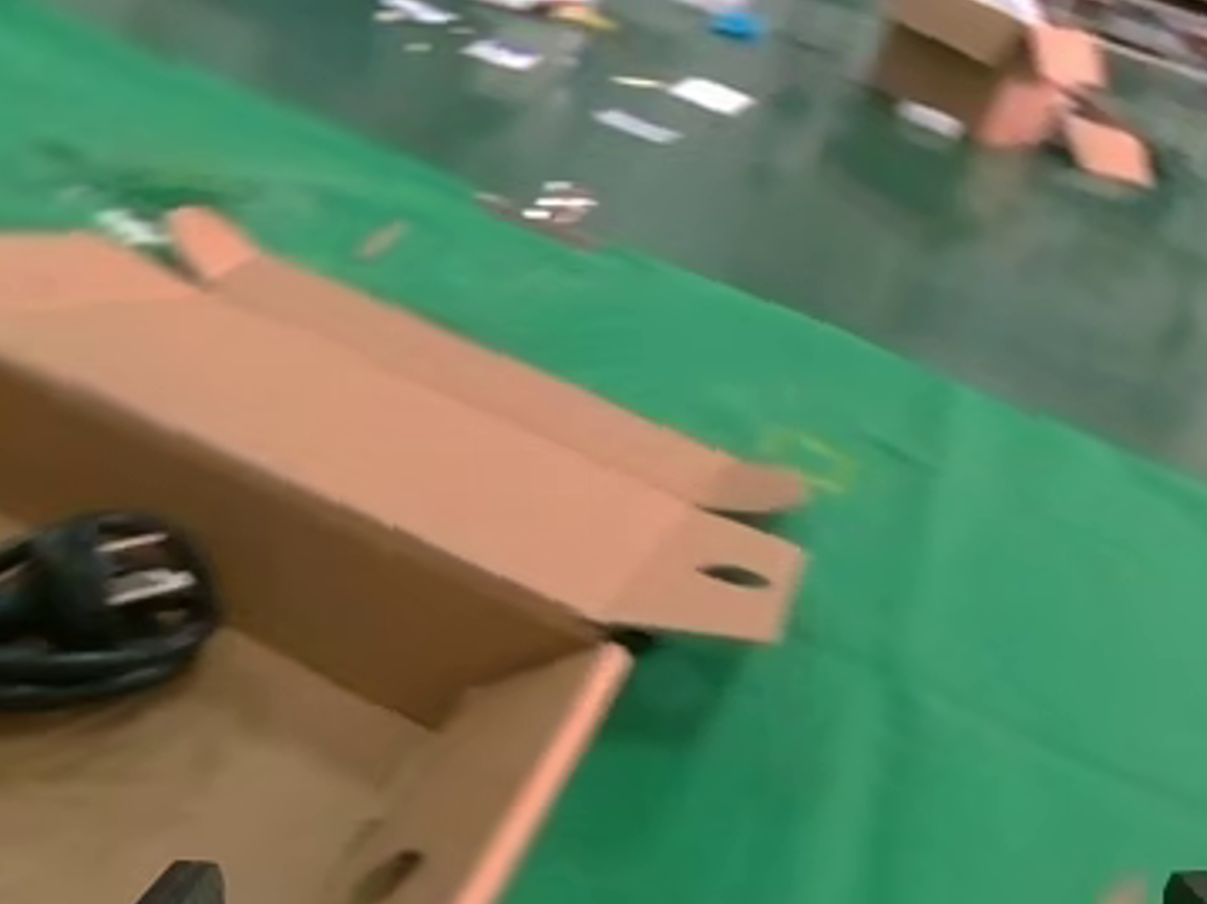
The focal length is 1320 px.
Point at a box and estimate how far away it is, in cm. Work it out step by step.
Position in the image: (963, 58)
Edge pixels: (890, 29), (1067, 102)
Size in the image = √((1067 − 890)² + (102 − 29)²) = 191 px
Physical size ≈ 58.4 cm
Depth = focal length × physical size ÷ size in the image = 1320 × 58.4 ÷ 191 = 403.6 cm
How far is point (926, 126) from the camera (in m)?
4.035
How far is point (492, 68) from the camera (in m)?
3.439
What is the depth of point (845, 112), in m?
3.905
